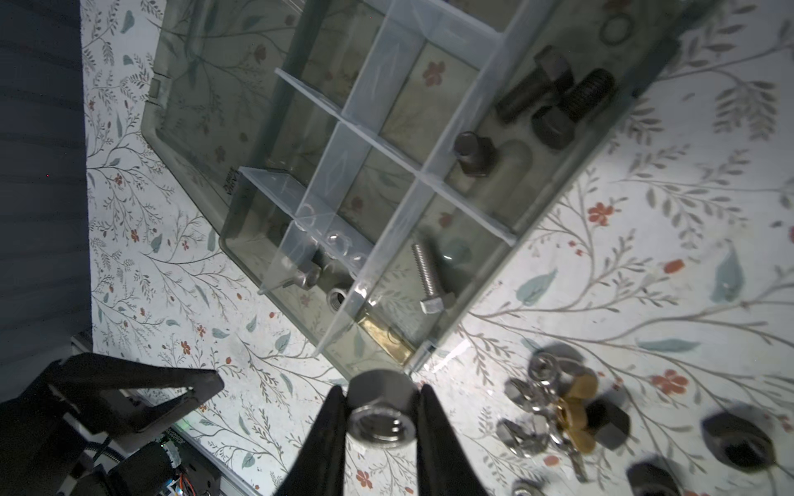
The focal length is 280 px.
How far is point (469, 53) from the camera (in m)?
0.177
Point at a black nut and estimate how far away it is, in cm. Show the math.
Pixel: (608, 419)
Opposite edges: (595, 439), (618, 407)
Size in the image = √((618 − 595)² + (439 − 407)²) = 39 px
Physical size ≈ 2.4 cm
Depth = focal length × physical size / size in the image = 280 × 2.4 / 39 = 17.2 cm
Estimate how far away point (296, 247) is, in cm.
22.8
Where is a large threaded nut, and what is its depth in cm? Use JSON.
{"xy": [381, 391], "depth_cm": 8.3}
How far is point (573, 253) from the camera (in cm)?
18.4
